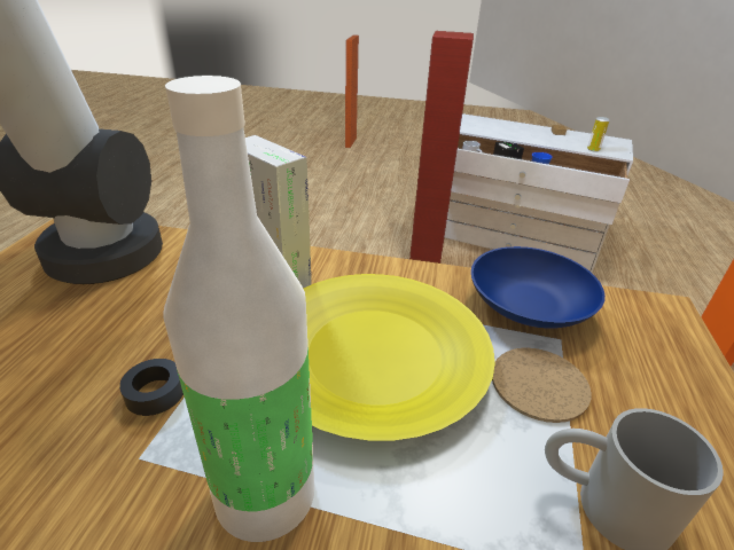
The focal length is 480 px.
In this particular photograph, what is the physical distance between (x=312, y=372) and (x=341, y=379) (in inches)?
1.16

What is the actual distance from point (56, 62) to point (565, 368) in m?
0.58

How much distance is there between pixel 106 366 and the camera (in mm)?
474

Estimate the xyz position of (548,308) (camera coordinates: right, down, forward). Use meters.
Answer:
(0.214, 0.040, 0.567)

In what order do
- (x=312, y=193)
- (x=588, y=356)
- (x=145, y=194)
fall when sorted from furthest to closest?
(x=312, y=193), (x=145, y=194), (x=588, y=356)

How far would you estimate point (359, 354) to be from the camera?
49.3cm

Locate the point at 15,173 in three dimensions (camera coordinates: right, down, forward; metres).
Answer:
(-0.382, -0.110, 0.523)

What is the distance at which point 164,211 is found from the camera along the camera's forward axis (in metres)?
2.65

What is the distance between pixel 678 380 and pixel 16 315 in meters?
0.70

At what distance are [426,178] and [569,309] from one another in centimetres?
144.6

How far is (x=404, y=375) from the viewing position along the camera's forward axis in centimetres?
47.2

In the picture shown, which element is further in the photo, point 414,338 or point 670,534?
point 414,338

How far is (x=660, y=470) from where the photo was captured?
14.64 inches

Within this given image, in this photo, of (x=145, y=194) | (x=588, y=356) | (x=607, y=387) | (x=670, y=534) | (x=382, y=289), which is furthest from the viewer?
(x=145, y=194)

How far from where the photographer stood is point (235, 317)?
23.3 cm

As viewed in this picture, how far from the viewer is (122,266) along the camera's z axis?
0.58 m

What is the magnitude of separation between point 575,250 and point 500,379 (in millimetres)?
1983

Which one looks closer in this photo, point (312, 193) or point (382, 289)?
point (382, 289)

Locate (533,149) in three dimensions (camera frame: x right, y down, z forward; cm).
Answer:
(75.9, -57.1, 219.2)

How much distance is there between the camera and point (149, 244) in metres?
0.61

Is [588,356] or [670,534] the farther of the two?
[588,356]

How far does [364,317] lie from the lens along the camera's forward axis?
1.776 ft

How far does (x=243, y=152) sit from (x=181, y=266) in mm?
65
